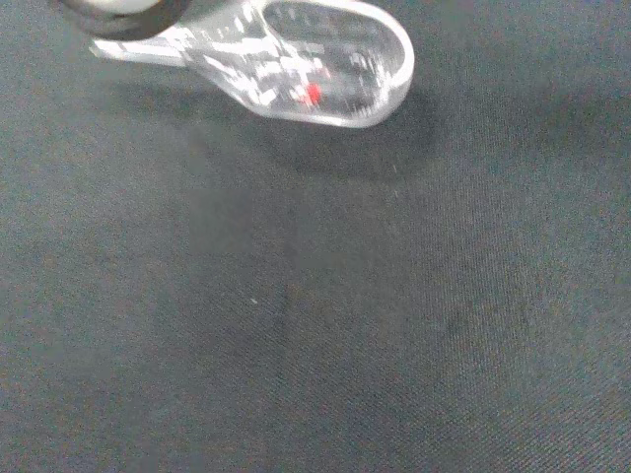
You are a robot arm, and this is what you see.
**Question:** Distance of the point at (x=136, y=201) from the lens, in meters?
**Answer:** 0.180 meters from the camera.

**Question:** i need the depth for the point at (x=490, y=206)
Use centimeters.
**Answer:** I'd estimate 16.9 centimeters.

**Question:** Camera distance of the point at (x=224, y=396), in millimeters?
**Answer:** Looks like 146 millimeters.

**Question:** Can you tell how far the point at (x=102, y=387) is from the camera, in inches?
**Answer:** It's about 5.9 inches away.

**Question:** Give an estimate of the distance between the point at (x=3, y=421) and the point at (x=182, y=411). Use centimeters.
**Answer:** It's about 4.4 centimeters.

